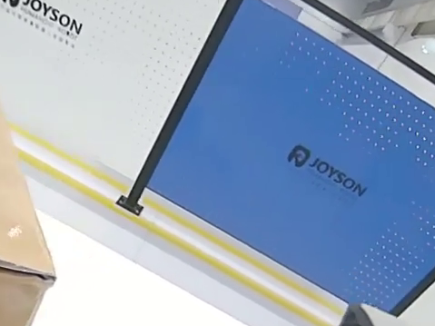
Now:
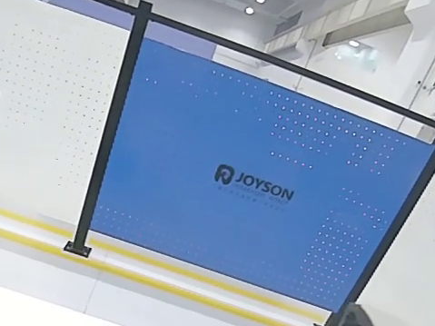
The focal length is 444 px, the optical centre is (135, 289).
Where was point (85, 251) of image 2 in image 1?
[137, 209]
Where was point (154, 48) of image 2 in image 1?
[254, 5]
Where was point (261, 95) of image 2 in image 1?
[356, 80]
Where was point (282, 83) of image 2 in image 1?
[375, 65]
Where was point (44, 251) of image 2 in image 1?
[96, 200]
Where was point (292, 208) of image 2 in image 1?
[361, 205]
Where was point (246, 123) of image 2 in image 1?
[332, 106]
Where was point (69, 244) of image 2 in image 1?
[122, 199]
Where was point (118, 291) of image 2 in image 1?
[164, 255]
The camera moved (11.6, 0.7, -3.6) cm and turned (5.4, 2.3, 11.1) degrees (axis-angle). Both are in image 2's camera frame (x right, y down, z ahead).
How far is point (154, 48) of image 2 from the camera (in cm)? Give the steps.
In image 1: (254, 5)
Lens distortion: too large to triangulate
Depth by eye ≈ 193.5 cm
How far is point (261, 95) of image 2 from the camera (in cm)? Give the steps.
In image 1: (356, 80)
Lens distortion: too large to triangulate
Depth by eye ≈ 196.1 cm
